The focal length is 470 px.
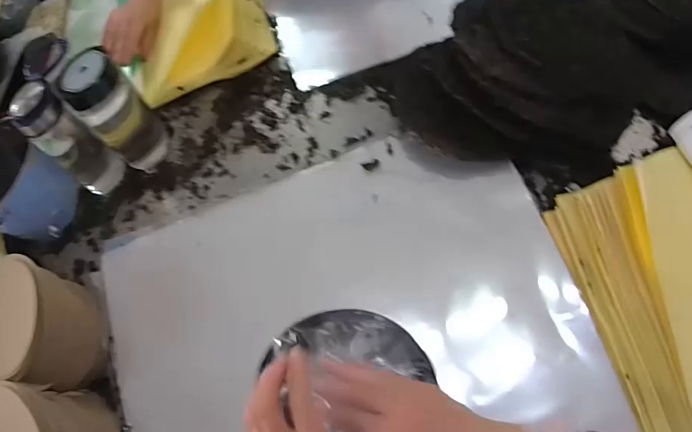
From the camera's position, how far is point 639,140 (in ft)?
1.725

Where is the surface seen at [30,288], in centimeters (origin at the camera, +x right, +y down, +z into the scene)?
(-34.4, 7.8, 42.0)

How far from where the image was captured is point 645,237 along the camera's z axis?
406mm

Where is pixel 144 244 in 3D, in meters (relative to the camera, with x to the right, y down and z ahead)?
(-0.263, 0.036, 0.569)

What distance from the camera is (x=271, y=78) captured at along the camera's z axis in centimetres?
64.3

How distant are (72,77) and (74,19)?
401 mm

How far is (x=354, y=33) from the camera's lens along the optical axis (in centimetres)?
121.7

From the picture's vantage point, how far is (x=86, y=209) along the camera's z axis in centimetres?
59.9

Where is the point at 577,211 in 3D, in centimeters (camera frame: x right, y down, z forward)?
(24.5, -0.5, 45.4)

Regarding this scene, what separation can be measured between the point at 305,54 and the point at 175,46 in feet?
2.326

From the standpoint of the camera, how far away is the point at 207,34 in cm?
61.2

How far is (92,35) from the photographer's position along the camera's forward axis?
65.1 cm

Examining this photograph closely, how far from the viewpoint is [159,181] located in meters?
0.598

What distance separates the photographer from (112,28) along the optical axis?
0.632m
